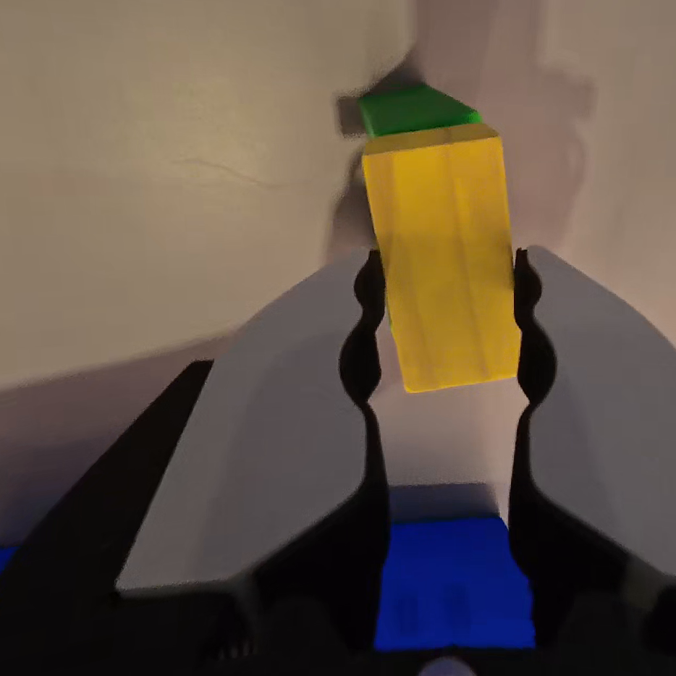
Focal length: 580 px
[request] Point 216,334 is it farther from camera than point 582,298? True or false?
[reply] true
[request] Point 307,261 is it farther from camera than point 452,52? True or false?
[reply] true
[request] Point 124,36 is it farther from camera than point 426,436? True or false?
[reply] false
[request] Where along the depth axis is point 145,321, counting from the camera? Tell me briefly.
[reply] Estimated at 27.7 cm.
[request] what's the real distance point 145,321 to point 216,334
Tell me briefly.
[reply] Just about 2.9 cm.
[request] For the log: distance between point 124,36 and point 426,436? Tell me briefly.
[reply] Roughly 22.1 cm.
